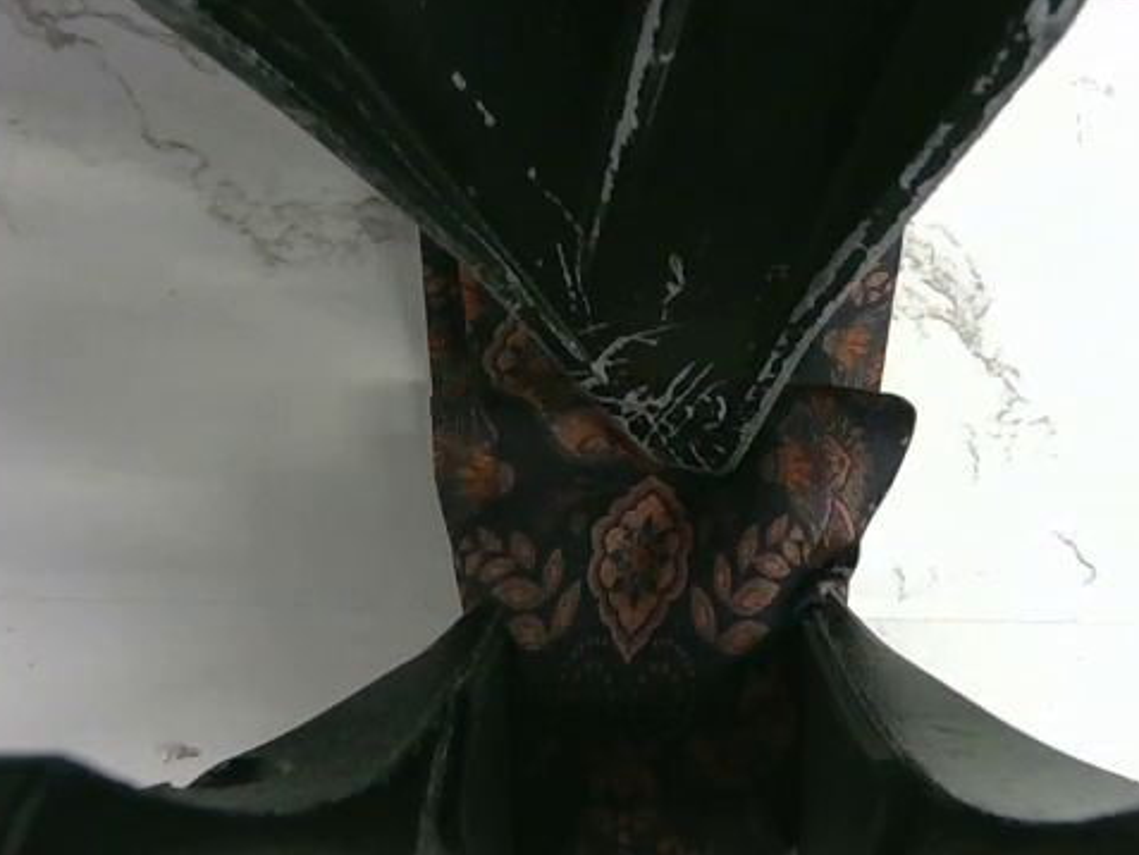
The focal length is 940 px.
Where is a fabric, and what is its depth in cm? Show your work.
Location: (648, 586)
Opposite edges: (460, 582), (854, 561)
Span in the image = √((854 − 460)² + (582 − 561)²) = 395 px
True span ≈ 5.2 cm
Depth = focal length × true span / span in the image = 940 × 5.2 / 395 = 12.4 cm
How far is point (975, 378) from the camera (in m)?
0.163
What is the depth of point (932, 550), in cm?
17.1
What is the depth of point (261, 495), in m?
0.146
